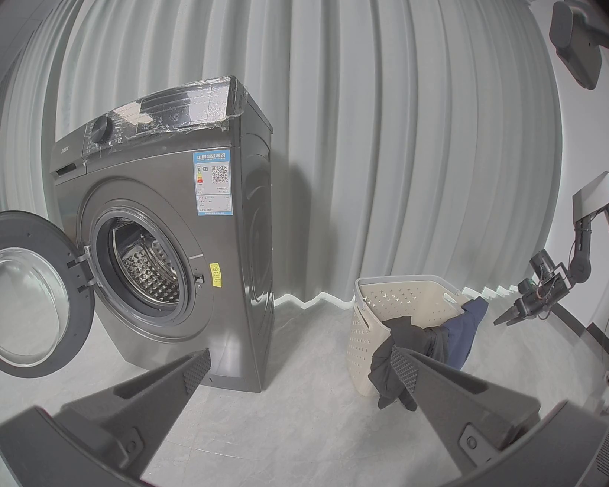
Determine whether the spot at (388, 224) is positioned at a distance of less than 200 cm from the camera.
A) Yes B) No
Answer: A)
Can you tell if the spot at (362, 330) is closer to the camera than the spot at (280, 349)?
A) No B) Yes
Answer: B)
From the camera, how far is the spot at (331, 98)?
A) 73 cm B) 46 cm
Answer: A)
